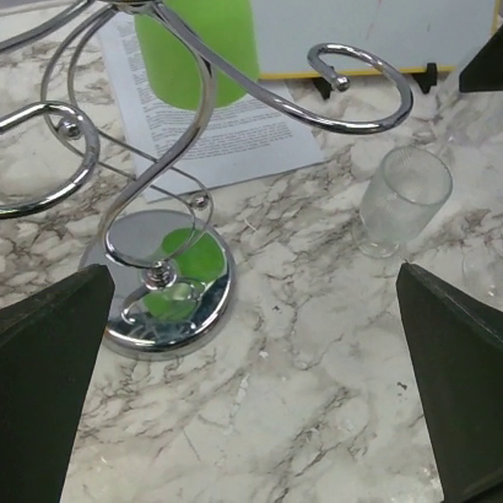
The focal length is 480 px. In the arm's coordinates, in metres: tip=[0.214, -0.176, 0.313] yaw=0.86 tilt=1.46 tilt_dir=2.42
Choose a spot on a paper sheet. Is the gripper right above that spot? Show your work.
Paper sheet: pixel (249, 141)
Where the gripper would land: (210, 434)
Gap right in the image ≈ 0.021 m
Gap up in the image ≈ 0.315 m
Image right, in the arm's axes = (cos(yaw), sin(yaw)) = (cos(0.86), sin(0.86)) = (0.652, 0.758)
Image up, in the arm's axes = (-sin(yaw), cos(yaw)) = (-0.758, 0.652)
Move = gap right · image right + gap up · image up = 0.021 · (0.652, 0.758) + 0.315 · (-0.758, 0.652) = (-0.225, 0.221) m
Goal = tip + move = (0.214, -0.176) + (-0.225, 0.221) = (-0.011, 0.045) m
Length of the move = √((-0.225)² + 0.221²) = 0.315 m
Lined up (within 0.02 m)? 0.315 ≥ 0.02, so no
